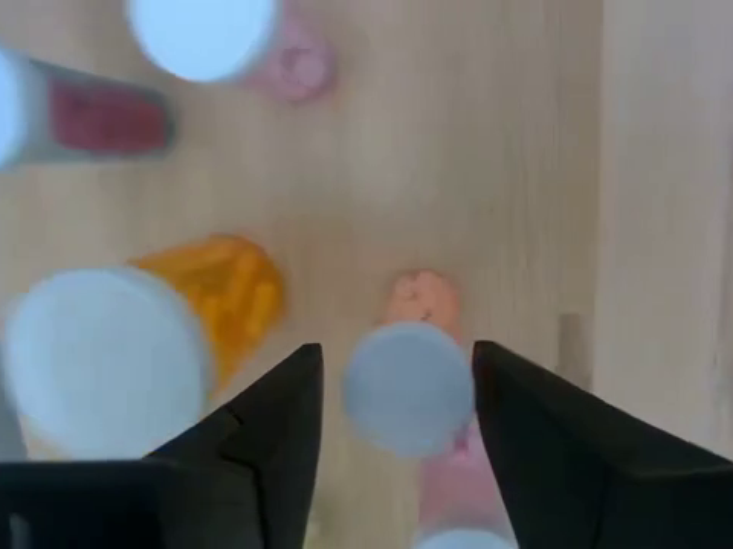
- 3D dist the point at <463, 522> to the point at <168, 28>: 4.4 inches
- 3D dist the small pink bottle near <410, 391> to the larger orange bottle near <171, 339>: 1.8 inches
- 3D dist the point at <287, 234> to the point at <208, 386>: 2.7 inches
